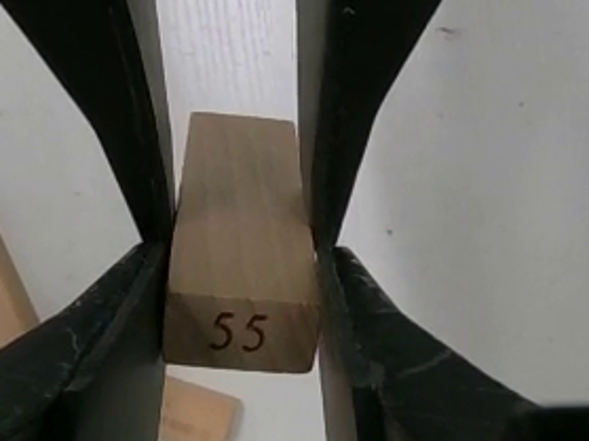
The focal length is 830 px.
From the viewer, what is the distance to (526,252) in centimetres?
35.1

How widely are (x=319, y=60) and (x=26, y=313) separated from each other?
0.294m

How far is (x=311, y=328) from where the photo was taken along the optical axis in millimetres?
138

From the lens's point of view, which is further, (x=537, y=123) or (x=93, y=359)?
(x=537, y=123)

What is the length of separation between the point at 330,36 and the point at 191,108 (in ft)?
0.833

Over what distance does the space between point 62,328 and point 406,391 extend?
0.146 ft

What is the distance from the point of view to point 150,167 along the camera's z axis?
5.17 inches

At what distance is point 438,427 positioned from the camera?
0.232ft

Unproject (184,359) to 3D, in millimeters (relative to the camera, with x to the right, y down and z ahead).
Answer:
(-18, 23, 140)

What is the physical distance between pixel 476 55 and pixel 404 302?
109mm

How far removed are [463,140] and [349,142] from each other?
0.226m

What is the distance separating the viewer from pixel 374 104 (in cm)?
12.4

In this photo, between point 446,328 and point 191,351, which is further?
point 446,328

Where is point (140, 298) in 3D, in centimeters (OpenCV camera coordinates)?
(-2.2, 1.1, 12.0)

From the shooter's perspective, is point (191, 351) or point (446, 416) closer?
point (446, 416)

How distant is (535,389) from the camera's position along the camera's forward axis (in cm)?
35.9

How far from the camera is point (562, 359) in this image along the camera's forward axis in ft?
1.167

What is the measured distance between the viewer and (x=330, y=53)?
0.115m

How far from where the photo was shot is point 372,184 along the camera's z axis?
0.355 m

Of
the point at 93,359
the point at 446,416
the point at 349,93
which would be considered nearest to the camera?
the point at 446,416

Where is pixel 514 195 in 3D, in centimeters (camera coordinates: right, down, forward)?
(9.2, -1.1, 34.8)

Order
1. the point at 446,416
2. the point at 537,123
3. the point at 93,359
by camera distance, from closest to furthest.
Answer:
the point at 446,416
the point at 93,359
the point at 537,123

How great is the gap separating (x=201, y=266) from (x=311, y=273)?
19 mm
